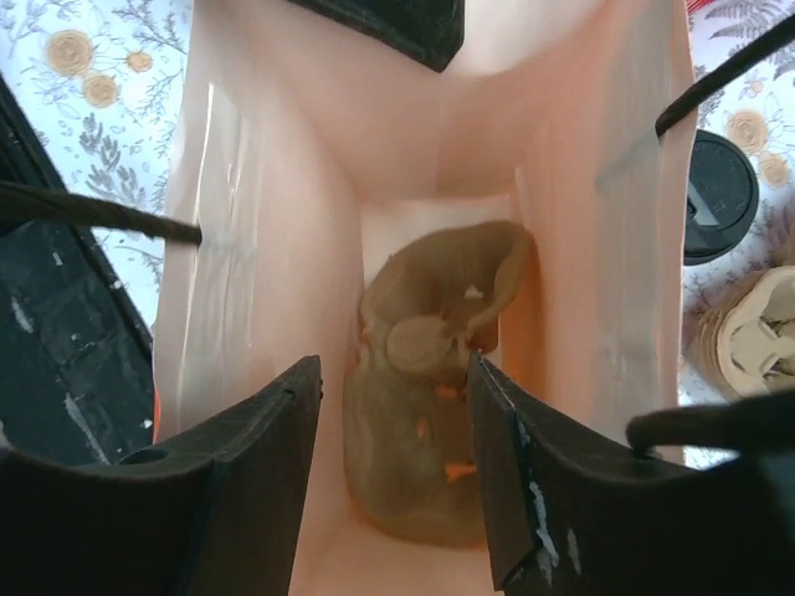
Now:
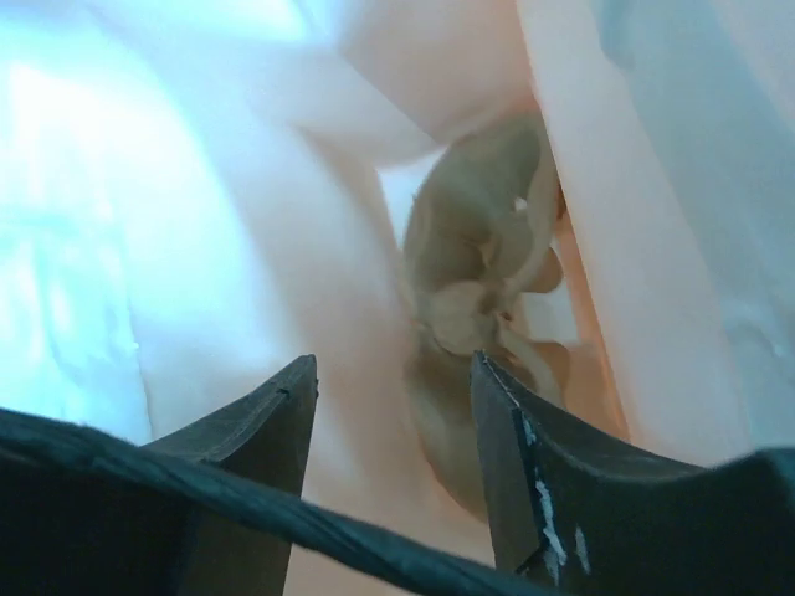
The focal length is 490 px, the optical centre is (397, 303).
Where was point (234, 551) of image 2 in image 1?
on the gripper
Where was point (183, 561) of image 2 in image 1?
on the gripper
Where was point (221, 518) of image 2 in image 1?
on the gripper
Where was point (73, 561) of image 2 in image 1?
on the gripper
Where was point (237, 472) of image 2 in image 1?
on the gripper
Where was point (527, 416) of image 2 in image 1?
on the gripper
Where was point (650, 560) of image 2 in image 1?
on the gripper
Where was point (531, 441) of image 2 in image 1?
on the gripper
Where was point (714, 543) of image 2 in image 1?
on the gripper
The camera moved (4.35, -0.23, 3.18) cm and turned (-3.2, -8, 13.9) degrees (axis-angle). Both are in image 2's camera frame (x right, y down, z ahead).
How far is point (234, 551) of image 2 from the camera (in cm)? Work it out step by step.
Same point in image 1: it moves with the camera, so can't triangulate
Estimated depth ≈ 7.7 cm
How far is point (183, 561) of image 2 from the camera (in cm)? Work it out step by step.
Same point in image 1: it moves with the camera, so can't triangulate
Estimated depth ≈ 6.3 cm
